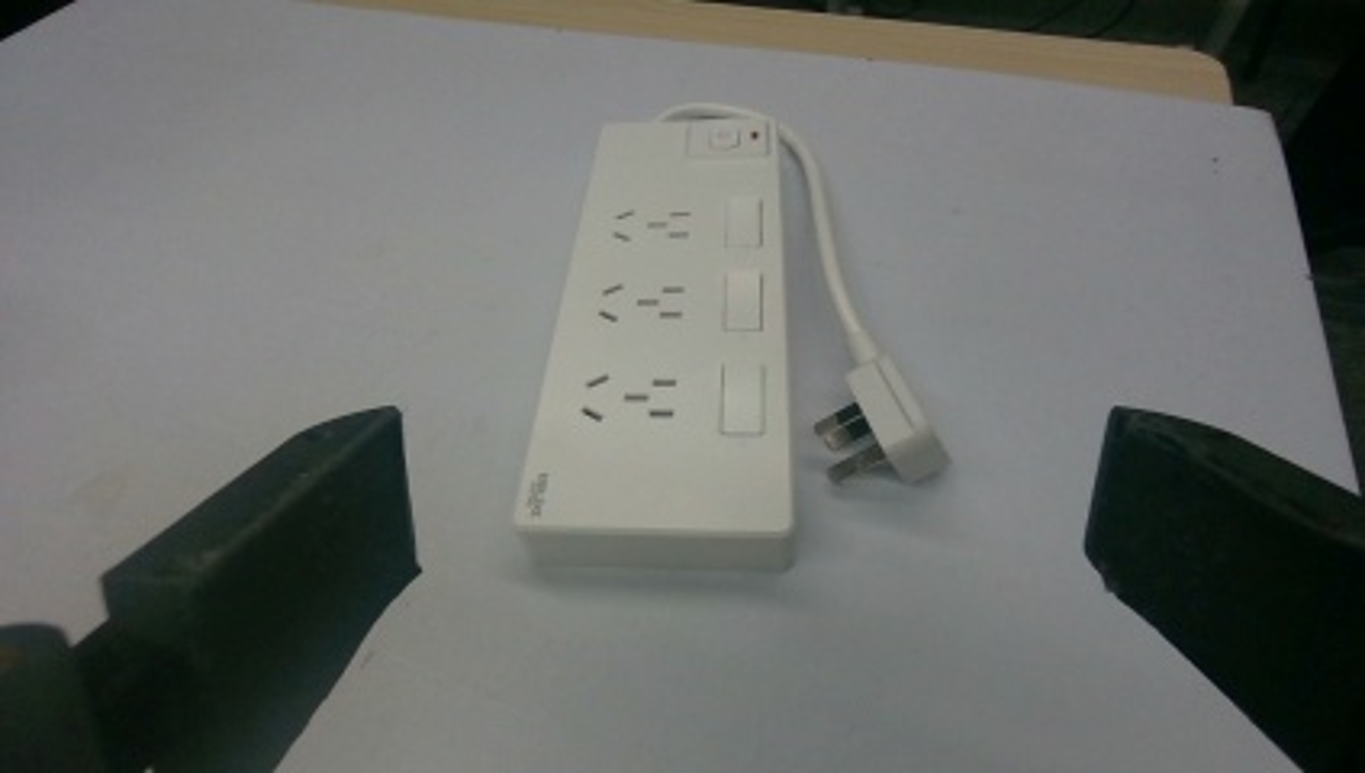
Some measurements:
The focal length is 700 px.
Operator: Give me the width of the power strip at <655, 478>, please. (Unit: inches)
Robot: Approx. 3.3 in.
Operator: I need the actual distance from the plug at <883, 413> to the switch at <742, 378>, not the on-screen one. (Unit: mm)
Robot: Approx. 48 mm.
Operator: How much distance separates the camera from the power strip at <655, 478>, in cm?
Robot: Approx. 21.8 cm.
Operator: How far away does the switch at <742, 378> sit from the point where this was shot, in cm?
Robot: Approx. 23.8 cm.
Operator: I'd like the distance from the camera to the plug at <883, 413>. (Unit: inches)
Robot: Approx. 8.6 in.
